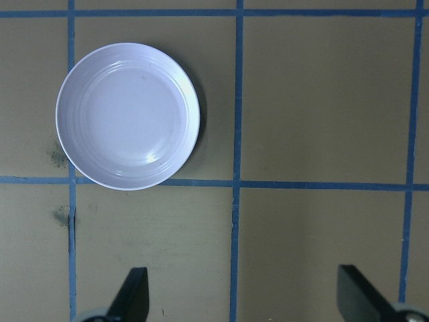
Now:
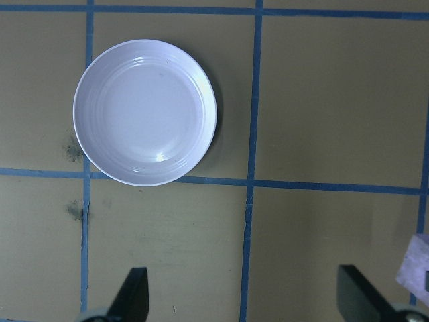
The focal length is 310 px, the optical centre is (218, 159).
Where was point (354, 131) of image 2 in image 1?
[338, 129]
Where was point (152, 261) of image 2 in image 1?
[140, 265]
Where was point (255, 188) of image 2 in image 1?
[241, 188]
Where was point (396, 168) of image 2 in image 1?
[381, 165]
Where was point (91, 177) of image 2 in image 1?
[76, 182]
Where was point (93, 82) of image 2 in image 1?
[75, 87]
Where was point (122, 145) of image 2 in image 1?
[106, 150]
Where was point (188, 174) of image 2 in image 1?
[173, 177]
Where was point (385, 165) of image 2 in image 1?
[370, 162]
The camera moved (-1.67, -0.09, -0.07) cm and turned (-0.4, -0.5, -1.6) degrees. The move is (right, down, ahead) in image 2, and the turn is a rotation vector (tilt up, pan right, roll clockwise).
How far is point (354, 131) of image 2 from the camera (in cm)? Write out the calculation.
In image 1: (338, 129)
Lens distortion: small
Corrected for the turn = (338, 129) rotated by (0.4, 0.5, 1.6) degrees = (342, 130)
Shift in x = 342 − 354 = -12 px
Pixels from centre = 342 − 218 = 124 px
Depth = (focal length × move right − pixels from centre × move ahead) / shift = (310 × (-1.67) − 124 × (-0.07)) / (-12) = (-517.7 − (-8.68)) / (-12) = -509.02 / (-12) = 42.4 cm
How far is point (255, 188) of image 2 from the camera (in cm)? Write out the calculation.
In image 1: (241, 188)
Lens distortion: small
Corrected for the turn = (241, 188) rotated by (0.4, 0.5, 1.6) degrees = (243, 187)
Shift in x = 243 − 255 = -12 px
Pixels from centre = 243 − 218 = 25 px
Depth = (focal length × move right − pixels from centre × move ahead) / shift = (310 × (-1.67) − 25 × (-0.07)) / (-12) = (-517.7 − (-1.75)) / (-12) = -515.95 / (-12) = 43.0 cm
